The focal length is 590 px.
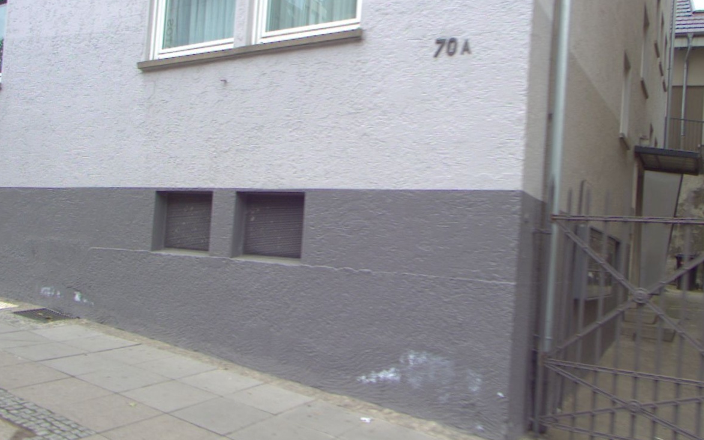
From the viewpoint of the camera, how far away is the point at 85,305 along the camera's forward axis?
632cm

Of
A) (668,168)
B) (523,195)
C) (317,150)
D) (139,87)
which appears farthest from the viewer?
(668,168)

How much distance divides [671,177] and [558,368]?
27.0ft

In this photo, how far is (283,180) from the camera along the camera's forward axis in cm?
511

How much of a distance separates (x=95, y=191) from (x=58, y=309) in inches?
52.8

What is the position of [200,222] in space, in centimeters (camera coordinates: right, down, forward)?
(-145, 3, 575)

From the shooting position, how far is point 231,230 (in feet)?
17.5

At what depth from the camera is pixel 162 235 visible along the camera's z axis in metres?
6.00

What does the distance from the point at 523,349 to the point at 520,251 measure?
2.28 feet

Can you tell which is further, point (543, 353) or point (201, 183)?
point (201, 183)

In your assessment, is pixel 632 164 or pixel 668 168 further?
pixel 668 168

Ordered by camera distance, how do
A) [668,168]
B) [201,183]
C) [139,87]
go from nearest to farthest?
[201,183], [139,87], [668,168]

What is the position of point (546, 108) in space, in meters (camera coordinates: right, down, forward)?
(1.47, -0.80, 4.45)

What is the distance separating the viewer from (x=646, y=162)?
1066 centimetres

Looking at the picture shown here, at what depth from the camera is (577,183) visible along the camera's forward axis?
18.4ft

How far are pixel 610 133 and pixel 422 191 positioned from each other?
12.9 feet

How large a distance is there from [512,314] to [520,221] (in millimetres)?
617

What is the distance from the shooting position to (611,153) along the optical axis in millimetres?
7410

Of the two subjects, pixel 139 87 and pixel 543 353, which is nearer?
pixel 543 353

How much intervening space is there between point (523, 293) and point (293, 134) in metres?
2.30

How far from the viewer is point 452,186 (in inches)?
169

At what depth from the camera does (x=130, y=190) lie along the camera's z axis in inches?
241

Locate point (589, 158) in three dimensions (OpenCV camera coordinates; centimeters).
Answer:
(247, -61, 609)
